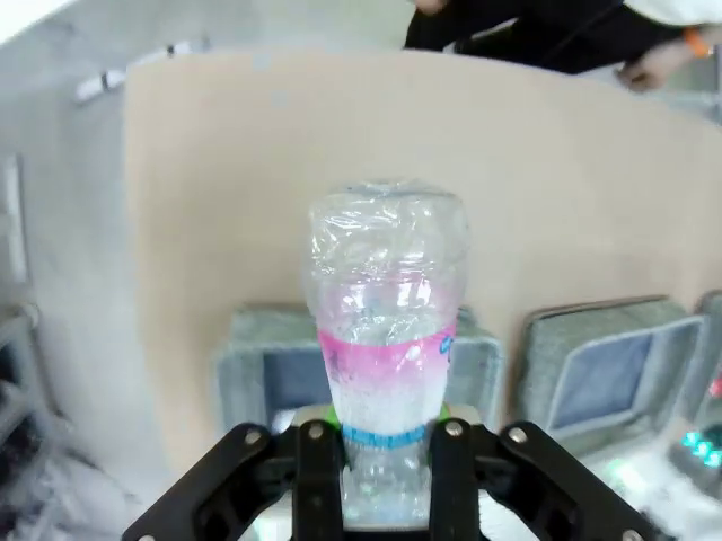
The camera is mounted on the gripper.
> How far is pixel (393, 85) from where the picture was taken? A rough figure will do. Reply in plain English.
That's 37 cm.
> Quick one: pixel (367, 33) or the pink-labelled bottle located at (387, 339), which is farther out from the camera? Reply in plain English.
Pixel (367, 33), I'd say.
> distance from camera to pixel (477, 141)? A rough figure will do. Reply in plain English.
Its depth is about 40 cm.
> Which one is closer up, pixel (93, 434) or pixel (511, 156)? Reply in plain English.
Looks like pixel (511, 156).
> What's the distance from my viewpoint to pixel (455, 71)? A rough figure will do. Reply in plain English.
38 cm, roughly.
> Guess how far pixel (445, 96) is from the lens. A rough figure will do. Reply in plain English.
Estimated at 38 cm.
